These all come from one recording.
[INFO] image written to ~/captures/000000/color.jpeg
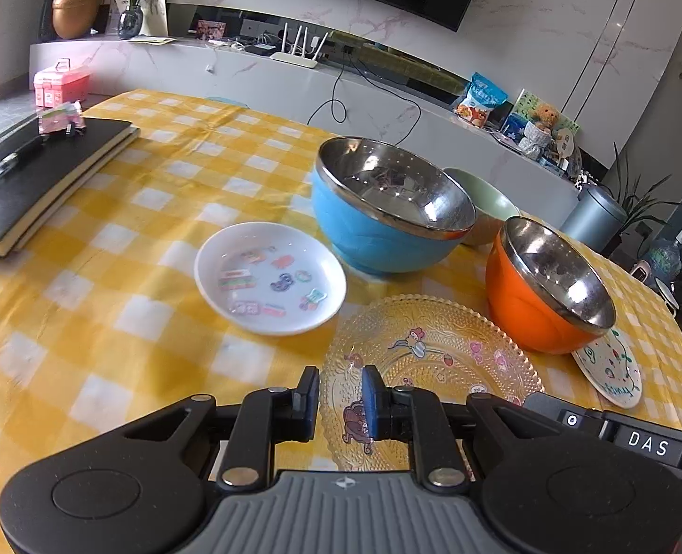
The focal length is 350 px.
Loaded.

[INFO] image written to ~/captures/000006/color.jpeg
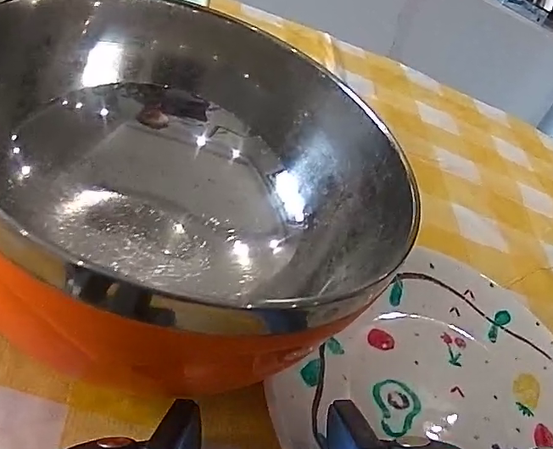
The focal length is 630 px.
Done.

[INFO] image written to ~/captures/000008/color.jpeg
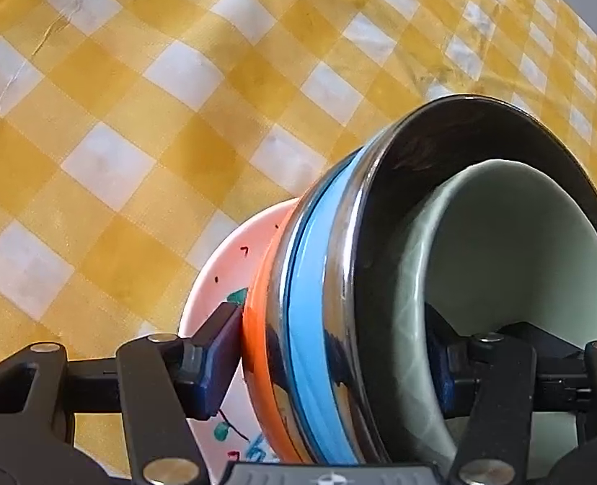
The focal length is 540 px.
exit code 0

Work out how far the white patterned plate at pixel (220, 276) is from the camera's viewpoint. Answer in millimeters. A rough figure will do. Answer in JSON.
{"answer_mm": 186}

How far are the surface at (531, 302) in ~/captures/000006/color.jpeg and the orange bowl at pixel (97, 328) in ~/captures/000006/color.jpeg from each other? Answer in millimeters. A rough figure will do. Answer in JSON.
{"answer_mm": 226}

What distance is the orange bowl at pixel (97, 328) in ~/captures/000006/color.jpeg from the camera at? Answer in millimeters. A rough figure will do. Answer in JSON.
{"answer_mm": 105}

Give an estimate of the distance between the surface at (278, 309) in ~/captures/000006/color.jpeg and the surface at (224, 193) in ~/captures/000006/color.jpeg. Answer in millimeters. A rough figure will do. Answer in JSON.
{"answer_mm": 73}

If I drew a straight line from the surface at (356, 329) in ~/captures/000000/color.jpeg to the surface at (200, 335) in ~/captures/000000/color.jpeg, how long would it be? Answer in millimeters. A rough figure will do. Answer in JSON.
{"answer_mm": 95}

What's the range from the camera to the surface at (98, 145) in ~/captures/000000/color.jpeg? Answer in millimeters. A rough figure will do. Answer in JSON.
{"answer_mm": 240}

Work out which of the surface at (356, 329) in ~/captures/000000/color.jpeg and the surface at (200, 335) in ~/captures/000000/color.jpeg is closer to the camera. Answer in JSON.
{"answer": "surface at (200, 335) in ~/captures/000000/color.jpeg"}

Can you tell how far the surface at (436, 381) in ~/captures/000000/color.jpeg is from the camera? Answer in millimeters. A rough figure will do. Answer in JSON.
{"answer_mm": 206}

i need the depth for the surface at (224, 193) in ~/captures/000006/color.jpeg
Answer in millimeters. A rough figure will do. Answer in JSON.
{"answer_mm": 176}

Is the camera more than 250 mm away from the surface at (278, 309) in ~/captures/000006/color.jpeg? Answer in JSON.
{"answer": false}

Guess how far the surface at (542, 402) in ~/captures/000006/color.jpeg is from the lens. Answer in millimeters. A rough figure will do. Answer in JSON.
{"answer_mm": 213}

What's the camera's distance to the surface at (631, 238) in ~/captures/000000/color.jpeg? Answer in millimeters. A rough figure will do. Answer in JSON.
{"answer_mm": 1692}

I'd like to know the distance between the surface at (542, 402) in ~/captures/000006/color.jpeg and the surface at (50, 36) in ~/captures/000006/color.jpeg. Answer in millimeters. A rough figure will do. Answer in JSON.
{"answer_mm": 206}

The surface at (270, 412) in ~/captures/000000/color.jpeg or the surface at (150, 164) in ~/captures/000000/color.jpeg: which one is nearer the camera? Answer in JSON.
{"answer": "surface at (270, 412) in ~/captures/000000/color.jpeg"}

